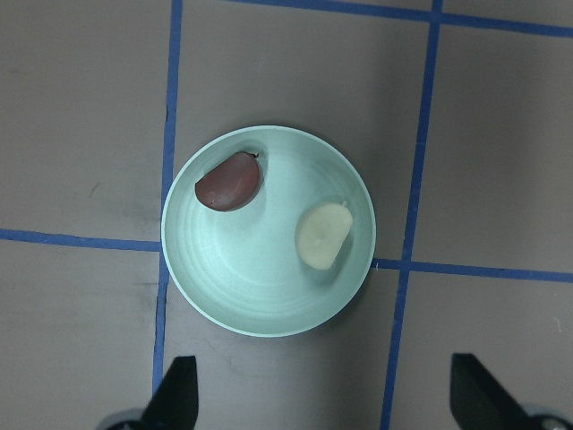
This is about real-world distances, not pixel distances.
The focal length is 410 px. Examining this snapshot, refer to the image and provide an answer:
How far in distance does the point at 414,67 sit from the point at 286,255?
0.725ft

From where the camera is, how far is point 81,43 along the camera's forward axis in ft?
1.272

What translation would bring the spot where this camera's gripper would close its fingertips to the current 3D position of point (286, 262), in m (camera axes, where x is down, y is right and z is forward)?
(-0.010, -0.015, 0.256)

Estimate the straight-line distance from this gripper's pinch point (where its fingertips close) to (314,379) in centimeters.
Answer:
30.0

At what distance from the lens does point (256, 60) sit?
0.394 meters

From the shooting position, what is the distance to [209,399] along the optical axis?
0.437 m

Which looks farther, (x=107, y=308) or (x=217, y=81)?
(x=107, y=308)

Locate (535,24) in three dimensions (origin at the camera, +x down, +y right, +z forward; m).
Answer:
(-0.182, 0.235, 0.395)

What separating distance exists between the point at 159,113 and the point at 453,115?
28.5cm

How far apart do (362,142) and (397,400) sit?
27.6cm

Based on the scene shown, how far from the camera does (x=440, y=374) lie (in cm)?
44.0

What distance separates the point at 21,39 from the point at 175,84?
0.149 m

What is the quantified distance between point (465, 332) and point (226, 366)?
0.253 metres

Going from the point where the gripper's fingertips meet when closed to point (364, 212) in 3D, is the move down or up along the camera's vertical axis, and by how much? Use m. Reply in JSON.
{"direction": "up", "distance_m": 0.060}

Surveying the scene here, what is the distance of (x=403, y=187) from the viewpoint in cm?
41.3

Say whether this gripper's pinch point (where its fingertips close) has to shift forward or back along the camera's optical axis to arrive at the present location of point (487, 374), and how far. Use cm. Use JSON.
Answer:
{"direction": "back", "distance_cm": 3.2}

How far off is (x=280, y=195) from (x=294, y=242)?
0.049 metres

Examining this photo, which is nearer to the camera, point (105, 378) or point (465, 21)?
point (465, 21)

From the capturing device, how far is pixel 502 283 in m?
0.428

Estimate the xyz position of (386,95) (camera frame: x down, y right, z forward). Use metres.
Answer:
(-0.115, 0.093, 0.401)

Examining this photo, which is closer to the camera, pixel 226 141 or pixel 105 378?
pixel 226 141

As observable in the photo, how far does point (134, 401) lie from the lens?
0.435 meters

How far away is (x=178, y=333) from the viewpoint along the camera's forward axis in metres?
0.427

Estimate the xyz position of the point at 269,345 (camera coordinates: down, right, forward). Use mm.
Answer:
(136, -21, 431)

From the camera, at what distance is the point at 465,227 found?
1.377 feet
